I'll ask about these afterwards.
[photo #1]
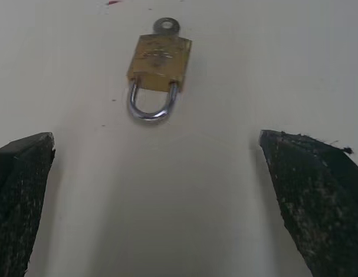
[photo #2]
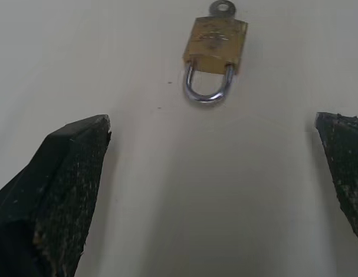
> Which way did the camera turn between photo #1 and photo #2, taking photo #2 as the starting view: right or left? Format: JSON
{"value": "right"}
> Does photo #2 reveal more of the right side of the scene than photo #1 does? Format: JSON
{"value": "no"}
